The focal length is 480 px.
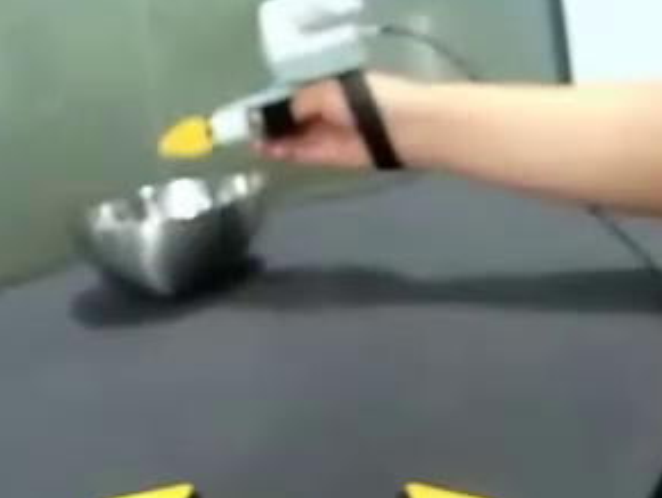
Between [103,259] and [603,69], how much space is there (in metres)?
1.643

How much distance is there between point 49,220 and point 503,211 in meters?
0.642

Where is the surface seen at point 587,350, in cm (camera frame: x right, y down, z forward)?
(16.7, 6.4, 27.7)

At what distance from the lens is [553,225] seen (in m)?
0.518

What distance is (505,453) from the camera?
208mm

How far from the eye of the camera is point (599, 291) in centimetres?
35.0

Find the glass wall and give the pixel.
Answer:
(12, 3)

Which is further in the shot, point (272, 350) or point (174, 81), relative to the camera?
point (174, 81)

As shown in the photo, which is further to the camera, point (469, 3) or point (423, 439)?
point (469, 3)

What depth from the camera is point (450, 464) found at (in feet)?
0.681

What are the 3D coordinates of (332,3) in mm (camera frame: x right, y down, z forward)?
(3, -173, 311)

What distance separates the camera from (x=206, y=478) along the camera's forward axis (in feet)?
0.701

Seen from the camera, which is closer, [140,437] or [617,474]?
[617,474]

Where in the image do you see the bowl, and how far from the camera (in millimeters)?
(167,229), 371 millimeters

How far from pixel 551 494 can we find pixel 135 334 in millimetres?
332

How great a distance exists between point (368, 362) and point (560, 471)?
0.145 meters

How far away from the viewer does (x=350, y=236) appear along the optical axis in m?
0.566

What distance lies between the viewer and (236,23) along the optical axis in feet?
2.476

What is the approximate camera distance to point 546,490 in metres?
0.180
